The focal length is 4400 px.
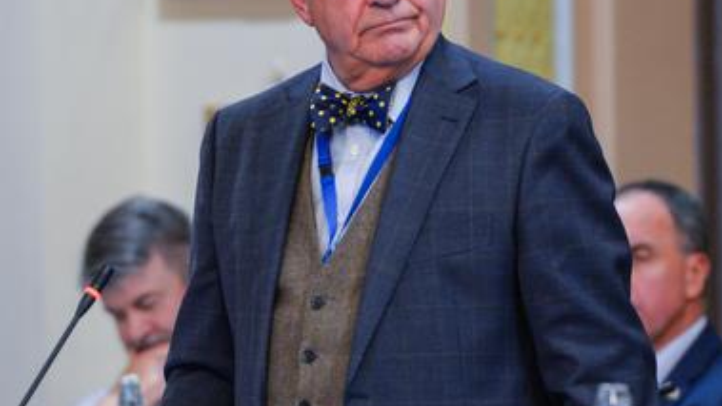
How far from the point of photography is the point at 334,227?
5107 millimetres

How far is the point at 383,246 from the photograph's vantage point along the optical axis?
16.1 ft

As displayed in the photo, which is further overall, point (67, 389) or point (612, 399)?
point (67, 389)

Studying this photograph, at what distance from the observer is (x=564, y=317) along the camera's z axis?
478 centimetres

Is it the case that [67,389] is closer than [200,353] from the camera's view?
No

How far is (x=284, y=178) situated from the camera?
205 inches

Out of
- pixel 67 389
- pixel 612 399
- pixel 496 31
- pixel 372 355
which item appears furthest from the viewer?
pixel 67 389

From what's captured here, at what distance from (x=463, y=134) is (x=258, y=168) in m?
0.37

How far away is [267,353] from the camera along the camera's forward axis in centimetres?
506

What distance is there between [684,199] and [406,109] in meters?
4.15

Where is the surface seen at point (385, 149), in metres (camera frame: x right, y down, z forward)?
(0.03, -0.06, 5.11)

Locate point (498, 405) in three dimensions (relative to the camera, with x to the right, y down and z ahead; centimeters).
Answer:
(15, 22, 484)

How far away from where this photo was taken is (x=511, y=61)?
9713mm

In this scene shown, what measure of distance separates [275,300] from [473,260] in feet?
0.99

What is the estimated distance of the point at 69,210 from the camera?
11.8 m

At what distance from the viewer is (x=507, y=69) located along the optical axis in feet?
17.0

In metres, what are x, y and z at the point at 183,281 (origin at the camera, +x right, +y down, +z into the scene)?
(-0.38, 0.17, 9.51)

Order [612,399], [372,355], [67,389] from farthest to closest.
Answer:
[67,389]
[372,355]
[612,399]

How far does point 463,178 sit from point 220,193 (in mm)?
525

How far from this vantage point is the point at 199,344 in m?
5.36

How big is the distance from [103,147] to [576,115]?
694 cm

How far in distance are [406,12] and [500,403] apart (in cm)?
48

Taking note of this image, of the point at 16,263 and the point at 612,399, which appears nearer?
the point at 612,399
